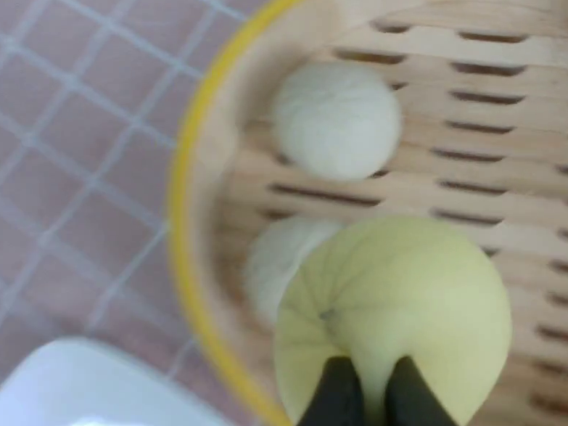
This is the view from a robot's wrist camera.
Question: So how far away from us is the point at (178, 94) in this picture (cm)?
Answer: Roughly 36 cm from the viewpoint.

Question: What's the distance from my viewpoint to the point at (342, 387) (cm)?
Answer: Somewhere near 10 cm.

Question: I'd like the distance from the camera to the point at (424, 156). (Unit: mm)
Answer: Its depth is about 279 mm.

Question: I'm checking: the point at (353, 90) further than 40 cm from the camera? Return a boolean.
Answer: false

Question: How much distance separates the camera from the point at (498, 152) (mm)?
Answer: 268 mm from the camera.

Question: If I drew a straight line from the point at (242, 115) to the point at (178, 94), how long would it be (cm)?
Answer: Approximately 9 cm.

